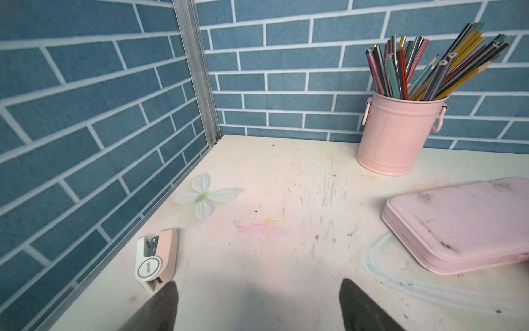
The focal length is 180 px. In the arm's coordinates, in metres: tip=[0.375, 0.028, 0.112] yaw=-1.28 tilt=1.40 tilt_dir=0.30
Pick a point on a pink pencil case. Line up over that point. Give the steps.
Pink pencil case: pixel (461, 228)
Where the gripper would land: below the picture
Error right in the picture: about 0.220 m
Error up in the picture: about 0.086 m
Picture right, in the arm's axes = (cos(yaw), sin(yaw)) = (cos(-1.28), sin(-1.28)) = (0.287, -0.958)
Picture up, in the arm's axes = (-sin(yaw), cos(yaw)) = (0.958, 0.287)
Move = error right * picture right + error up * picture up = 0.220 * (0.287, -0.958) + 0.086 * (0.958, 0.287) = (0.146, -0.186) m
Target = tip + move = (0.375, 0.028) + (0.146, -0.186) = (0.521, -0.158) m
Distance to move = sqrt(0.146^2 + (-0.186)^2) = 0.236 m
Already lined up (within 0.02 m)? 0.236 >= 0.02, so no
